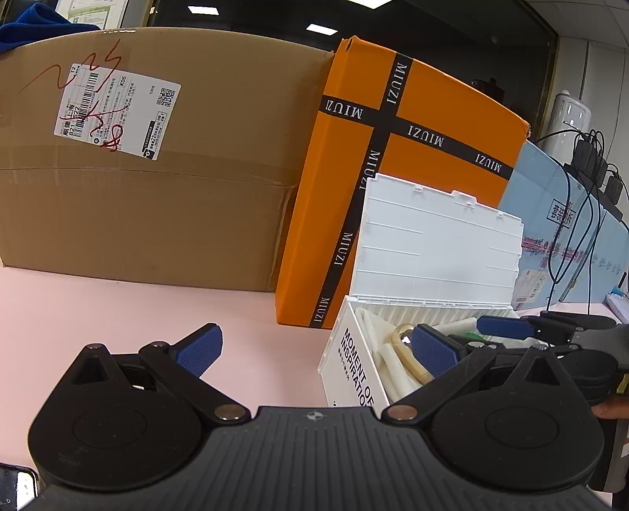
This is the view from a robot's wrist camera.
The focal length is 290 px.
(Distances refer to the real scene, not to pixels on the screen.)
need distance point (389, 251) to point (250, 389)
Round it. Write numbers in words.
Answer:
seventeen centimetres
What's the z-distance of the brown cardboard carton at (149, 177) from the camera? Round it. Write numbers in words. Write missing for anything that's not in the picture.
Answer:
twenty-five centimetres
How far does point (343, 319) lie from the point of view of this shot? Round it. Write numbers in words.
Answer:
twenty-three centimetres
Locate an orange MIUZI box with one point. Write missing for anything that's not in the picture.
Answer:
(413, 165)
